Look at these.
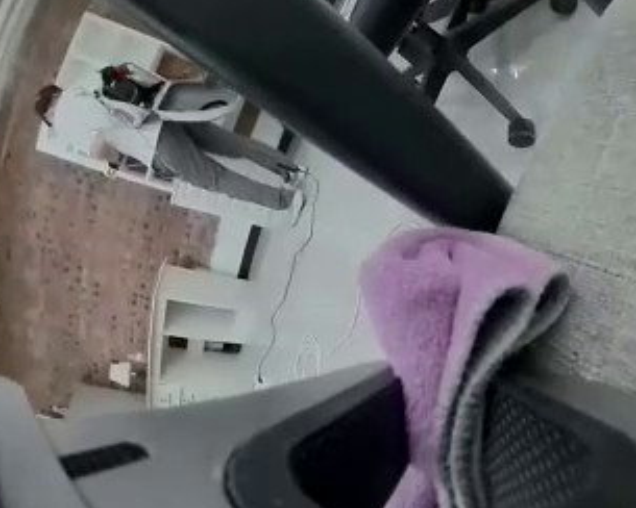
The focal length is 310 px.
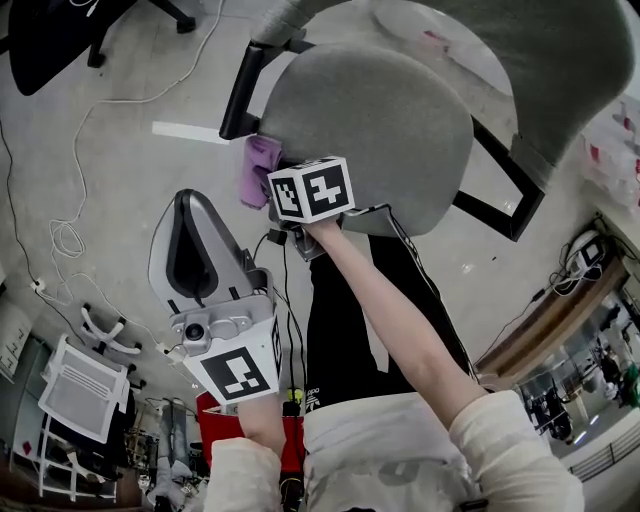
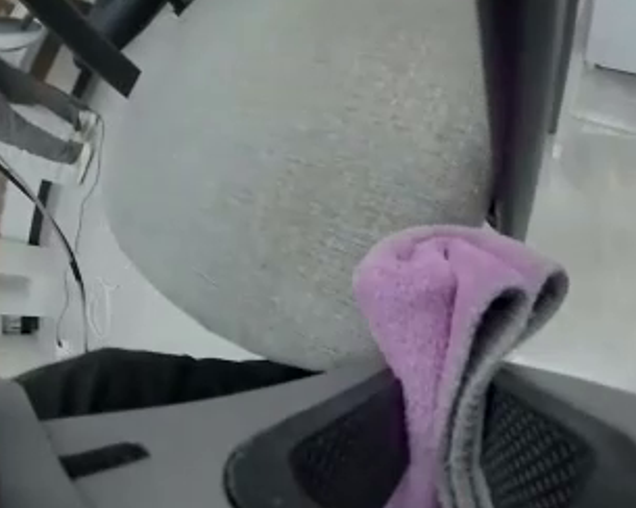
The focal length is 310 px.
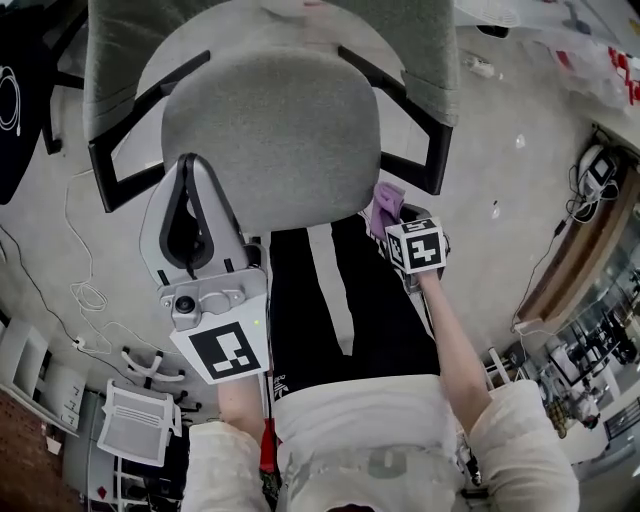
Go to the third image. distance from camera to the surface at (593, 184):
40 cm
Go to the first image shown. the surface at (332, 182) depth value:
167 cm
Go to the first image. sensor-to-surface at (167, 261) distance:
281 cm
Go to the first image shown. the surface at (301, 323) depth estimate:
162 cm
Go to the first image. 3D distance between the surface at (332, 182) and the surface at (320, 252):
38 cm
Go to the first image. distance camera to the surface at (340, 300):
131 cm
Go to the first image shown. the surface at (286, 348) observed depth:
175 cm
